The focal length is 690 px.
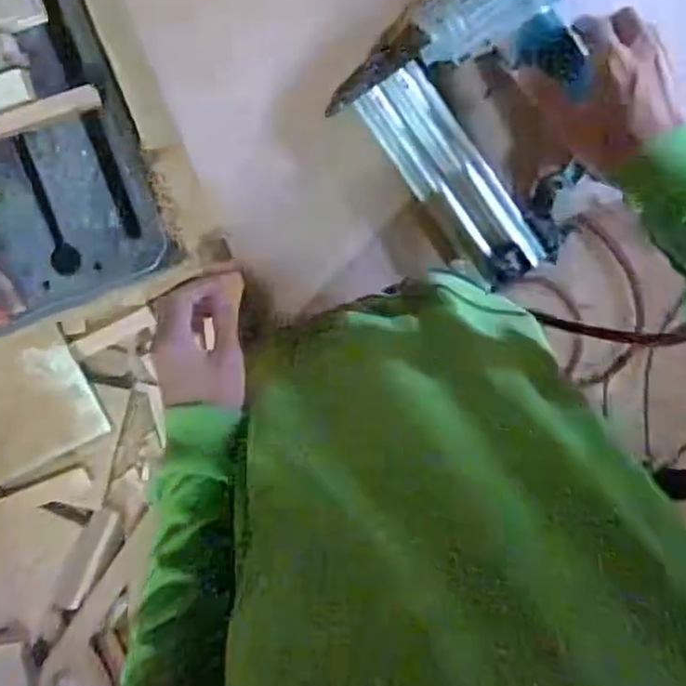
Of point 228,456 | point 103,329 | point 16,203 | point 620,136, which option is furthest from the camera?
point 103,329

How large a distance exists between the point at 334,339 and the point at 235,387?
0.11 metres

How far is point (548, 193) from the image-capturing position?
1.893 ft

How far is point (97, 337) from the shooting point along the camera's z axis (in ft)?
4.23

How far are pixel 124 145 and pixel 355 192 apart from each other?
21.5cm

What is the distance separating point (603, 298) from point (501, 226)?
867 mm

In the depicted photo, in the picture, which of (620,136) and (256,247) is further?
(256,247)

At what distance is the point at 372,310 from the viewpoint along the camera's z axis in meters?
0.61

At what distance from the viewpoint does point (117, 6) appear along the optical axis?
536 mm

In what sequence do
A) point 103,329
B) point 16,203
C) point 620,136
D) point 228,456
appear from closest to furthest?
point 620,136 → point 228,456 → point 16,203 → point 103,329

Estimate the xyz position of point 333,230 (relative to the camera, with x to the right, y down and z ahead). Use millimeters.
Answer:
(-10, -101, 605)

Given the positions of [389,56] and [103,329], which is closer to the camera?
[389,56]

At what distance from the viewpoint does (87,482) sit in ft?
4.36

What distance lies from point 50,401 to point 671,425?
115.3cm

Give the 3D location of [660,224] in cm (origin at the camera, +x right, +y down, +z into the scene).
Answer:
(20.2, -8.0, 46.4)

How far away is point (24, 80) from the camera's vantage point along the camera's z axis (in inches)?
21.48

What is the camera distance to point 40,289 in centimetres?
61.9

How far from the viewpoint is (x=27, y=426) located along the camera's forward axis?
1305 millimetres

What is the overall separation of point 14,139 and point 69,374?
0.79 m

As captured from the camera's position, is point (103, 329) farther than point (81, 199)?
Yes

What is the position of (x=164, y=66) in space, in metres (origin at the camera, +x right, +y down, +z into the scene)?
(-0.157, -0.243, 0.559)

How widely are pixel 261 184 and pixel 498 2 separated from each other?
0.24 meters

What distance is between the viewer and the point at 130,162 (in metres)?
0.59
